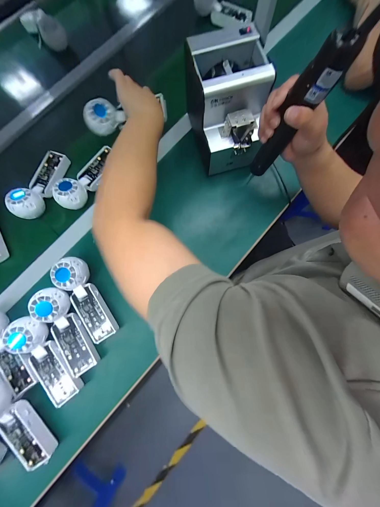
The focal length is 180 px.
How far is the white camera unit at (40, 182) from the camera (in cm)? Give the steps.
Edge pixels: (68, 158), (13, 215)
Physical size ≈ 17.8 cm
Size in pixels = √((68 − 13)² + (215 − 158)²) = 79 px
Distance = focal length × physical size / size in pixels = 180 × 17.8 / 79 = 40.6 cm
